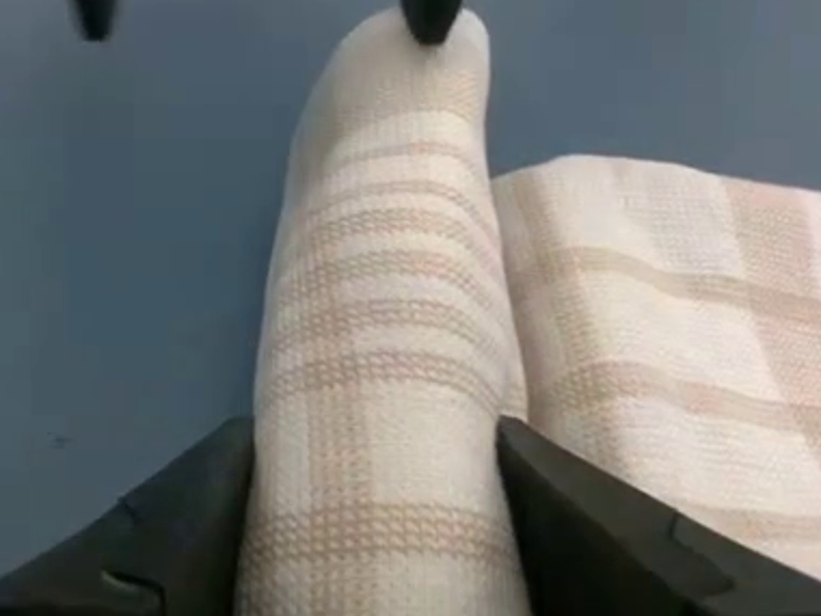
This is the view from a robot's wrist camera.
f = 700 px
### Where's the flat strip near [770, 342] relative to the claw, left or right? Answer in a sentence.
The flat strip near [770, 342] lies to the gripper's right.

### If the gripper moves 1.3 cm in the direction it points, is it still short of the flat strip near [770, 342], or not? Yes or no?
Yes.

